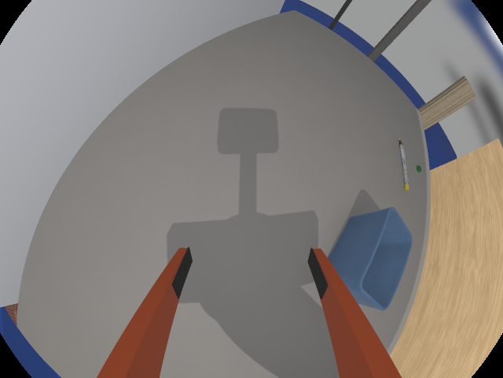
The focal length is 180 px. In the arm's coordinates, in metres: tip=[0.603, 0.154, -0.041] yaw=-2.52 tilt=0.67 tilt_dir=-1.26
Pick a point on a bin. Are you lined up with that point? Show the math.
Bin: at (362, 250)
Spot straight below the gripper: (238, 252)
Error right in the image ≈ 0.114 m
Error up in the image ≈ -0.004 m
Image right, in the arm's axes = (cos(yaw), sin(yaw)) = (cos(-2.52), sin(-2.52)) = (-0.813, -0.582)
Image up, in the arm's axes = (-sin(yaw), cos(yaw)) = (0.582, -0.813)
Move = error right × image right + error up × image up = 0.114 × (-0.813, -0.582) + (-0.004) × (0.582, -0.813) = (-0.095, -0.063) m
Target = tip + move = (0.603, 0.154) + (-0.095, -0.063) = (0.508, 0.091) m
Length of the move = √((-0.095)² + (-0.063)²) = 0.114 m
Lined up (within 0.02 m)? 0.114 ≥ 0.02, so no
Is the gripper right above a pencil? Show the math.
Pencil: at (404, 167)
Spot straight below the gripper: (238, 252)
Error right in the image ≈ 0.337 m
Error up in the image ≈ 0.134 m
Image right, in the arm's axes = (cos(yaw), sin(yaw)) = (cos(-2.52), sin(-2.52)) = (-0.813, -0.582)
Image up, in the arm's axes = (-sin(yaw), cos(yaw)) = (0.582, -0.813)
Move = error right × image right + error up × image up = 0.337 × (-0.813, -0.582) + 0.134 × (0.582, -0.813) = (-0.196, -0.305) m
Target = tip + move = (0.603, 0.154) + (-0.196, -0.305) = (0.407, -0.151) m
Length of the move = √((-0.196)² + (-0.305)²) = 0.363 m
Lined up (within 0.02 m)? 0.363 ≥ 0.02, so no
